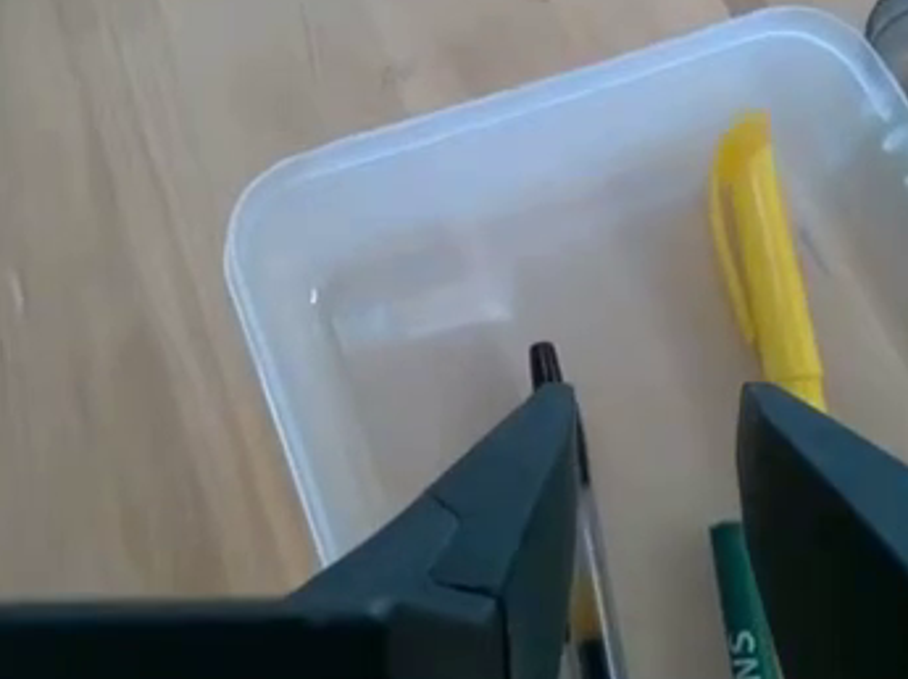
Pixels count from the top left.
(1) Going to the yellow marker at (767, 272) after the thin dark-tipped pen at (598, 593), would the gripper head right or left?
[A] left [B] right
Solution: B
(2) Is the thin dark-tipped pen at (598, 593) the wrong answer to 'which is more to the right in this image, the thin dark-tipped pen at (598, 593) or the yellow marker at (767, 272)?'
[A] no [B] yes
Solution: B
